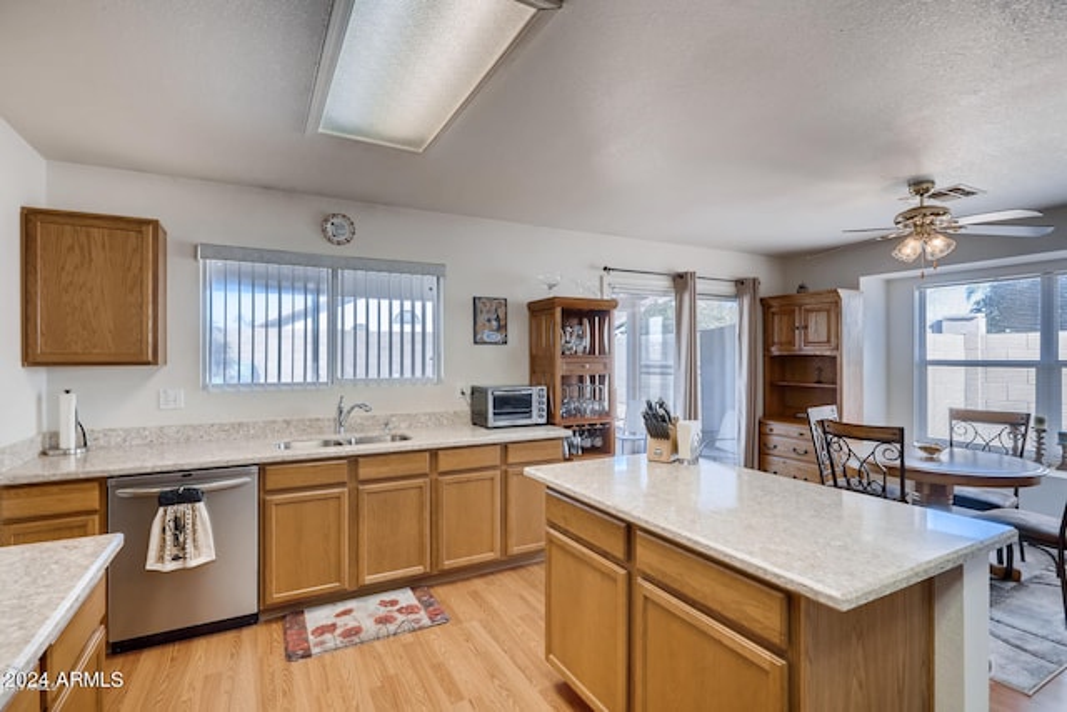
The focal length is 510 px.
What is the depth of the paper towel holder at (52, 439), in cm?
274.4
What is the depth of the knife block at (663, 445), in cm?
242.2
